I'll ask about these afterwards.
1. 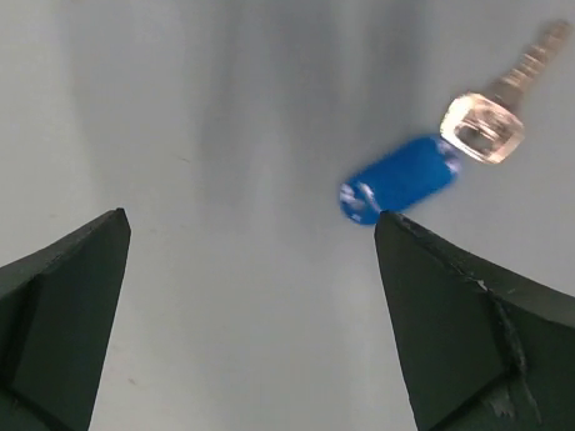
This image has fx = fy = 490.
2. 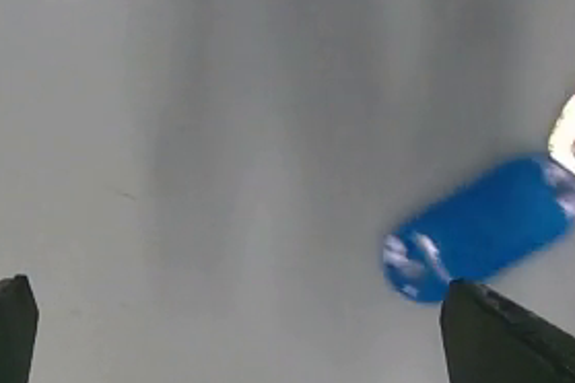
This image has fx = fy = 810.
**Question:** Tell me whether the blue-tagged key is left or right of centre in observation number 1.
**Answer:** right

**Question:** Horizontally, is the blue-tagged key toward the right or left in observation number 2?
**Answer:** right

